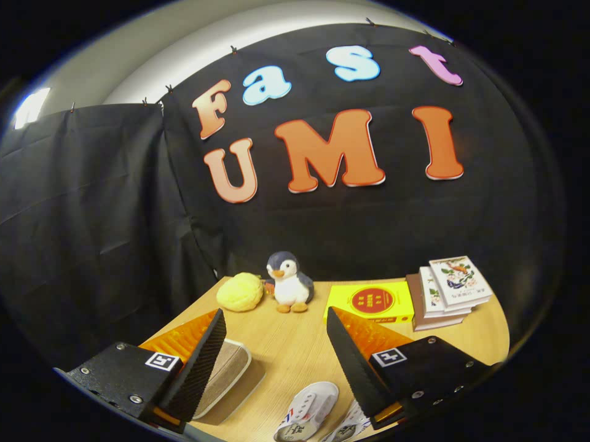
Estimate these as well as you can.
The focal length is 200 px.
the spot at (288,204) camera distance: 31.1 in.
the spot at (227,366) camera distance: 8.9 in.
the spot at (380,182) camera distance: 24.1 in.
